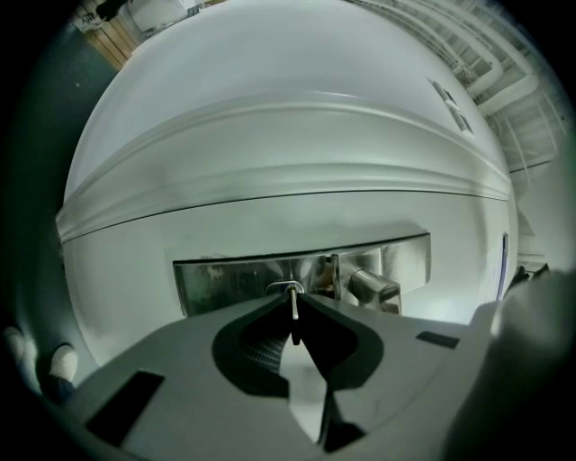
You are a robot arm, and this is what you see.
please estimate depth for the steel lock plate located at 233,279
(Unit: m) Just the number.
0.126
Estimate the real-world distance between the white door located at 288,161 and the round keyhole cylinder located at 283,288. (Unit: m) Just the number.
0.128
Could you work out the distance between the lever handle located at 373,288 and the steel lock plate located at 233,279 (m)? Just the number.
0.125
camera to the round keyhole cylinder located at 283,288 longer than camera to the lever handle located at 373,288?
Yes.
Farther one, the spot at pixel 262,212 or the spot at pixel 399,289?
spot at pixel 262,212
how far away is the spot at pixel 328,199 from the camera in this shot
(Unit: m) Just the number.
0.138
